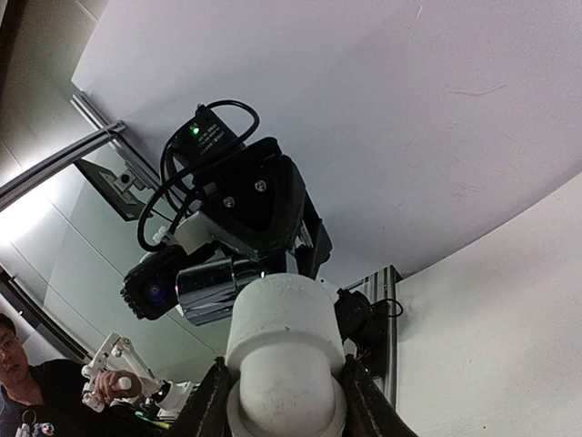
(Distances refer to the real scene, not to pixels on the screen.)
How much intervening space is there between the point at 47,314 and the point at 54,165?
308.7 cm

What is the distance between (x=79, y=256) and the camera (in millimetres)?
1743

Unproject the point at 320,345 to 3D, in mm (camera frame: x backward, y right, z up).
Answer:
(-83, 10, -36)

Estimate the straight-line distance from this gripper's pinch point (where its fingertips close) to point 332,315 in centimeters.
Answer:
2.5

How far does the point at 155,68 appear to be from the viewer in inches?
23.84

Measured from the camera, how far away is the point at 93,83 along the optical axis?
0.661 meters

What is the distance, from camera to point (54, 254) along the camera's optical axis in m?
1.828

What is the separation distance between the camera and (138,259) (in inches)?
60.95

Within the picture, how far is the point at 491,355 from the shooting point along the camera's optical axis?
0.391 meters

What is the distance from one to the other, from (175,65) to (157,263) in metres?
0.562

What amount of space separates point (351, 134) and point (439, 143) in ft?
0.578

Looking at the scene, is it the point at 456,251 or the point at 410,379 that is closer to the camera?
the point at 410,379

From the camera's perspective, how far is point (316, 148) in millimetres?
623

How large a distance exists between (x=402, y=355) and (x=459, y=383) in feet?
0.491

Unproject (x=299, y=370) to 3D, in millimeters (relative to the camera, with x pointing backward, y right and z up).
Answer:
(-74, 4, -39)

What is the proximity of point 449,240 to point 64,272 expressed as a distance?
2433 mm

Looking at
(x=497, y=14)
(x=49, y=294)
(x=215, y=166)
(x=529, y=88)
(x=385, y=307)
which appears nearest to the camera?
(x=215, y=166)

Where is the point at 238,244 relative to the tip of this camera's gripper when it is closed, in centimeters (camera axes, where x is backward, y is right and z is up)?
(-5.9, -2.5, 3.9)

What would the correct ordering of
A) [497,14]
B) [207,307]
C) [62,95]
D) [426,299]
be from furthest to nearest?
[62,95] > [426,299] > [497,14] > [207,307]

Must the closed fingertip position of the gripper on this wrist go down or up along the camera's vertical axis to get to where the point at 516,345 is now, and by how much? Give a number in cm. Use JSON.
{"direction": "down", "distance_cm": 14.4}

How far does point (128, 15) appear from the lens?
0.546 m

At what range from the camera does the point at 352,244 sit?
28.58 inches

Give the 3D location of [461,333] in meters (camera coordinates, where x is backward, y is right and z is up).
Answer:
(-0.471, 0.314, -0.203)

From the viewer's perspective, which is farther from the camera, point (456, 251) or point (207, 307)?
point (456, 251)

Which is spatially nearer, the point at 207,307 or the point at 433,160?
the point at 207,307

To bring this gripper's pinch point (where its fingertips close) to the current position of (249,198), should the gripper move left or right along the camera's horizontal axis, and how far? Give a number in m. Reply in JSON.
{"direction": "left", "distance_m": 0.024}

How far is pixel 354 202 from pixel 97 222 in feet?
4.695
